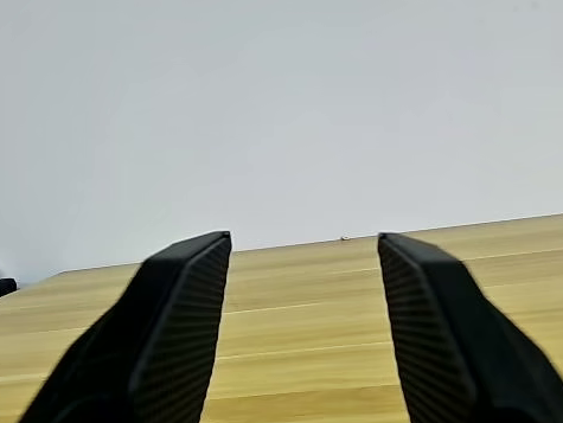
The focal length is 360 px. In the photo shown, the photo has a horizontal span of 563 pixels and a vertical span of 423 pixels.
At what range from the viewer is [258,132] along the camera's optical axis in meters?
0.66

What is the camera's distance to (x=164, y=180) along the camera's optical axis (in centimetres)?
69.3

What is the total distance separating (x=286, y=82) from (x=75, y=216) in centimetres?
49.1

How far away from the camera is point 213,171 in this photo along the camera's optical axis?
679 mm

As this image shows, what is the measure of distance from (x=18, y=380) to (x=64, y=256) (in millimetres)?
421

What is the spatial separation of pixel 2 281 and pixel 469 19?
3.391 feet

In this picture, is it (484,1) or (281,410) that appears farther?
(484,1)

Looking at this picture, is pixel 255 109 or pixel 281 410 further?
pixel 255 109

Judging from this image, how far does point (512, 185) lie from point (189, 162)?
1.948 ft

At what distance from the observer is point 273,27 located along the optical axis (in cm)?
61.2

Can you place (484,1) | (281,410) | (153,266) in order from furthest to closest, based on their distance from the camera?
(484,1) → (281,410) → (153,266)

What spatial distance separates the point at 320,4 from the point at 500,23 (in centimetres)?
29.9

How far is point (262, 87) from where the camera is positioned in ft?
2.09

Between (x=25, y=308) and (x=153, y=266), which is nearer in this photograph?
(x=153, y=266)

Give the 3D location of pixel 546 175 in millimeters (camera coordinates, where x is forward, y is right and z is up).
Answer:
(625, 472, 63)

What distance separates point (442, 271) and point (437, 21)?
65.5 cm

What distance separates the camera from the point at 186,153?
0.68 m

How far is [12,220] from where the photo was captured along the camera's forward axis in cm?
74.1

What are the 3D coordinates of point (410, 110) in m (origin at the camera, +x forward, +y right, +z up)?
(0.622, 0.228, 0.177)

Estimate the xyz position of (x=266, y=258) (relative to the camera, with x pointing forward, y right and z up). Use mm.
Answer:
(654, -28, -86)

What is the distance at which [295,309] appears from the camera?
443 mm

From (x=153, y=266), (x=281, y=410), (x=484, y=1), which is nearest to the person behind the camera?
(x=153, y=266)

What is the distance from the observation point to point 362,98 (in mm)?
625
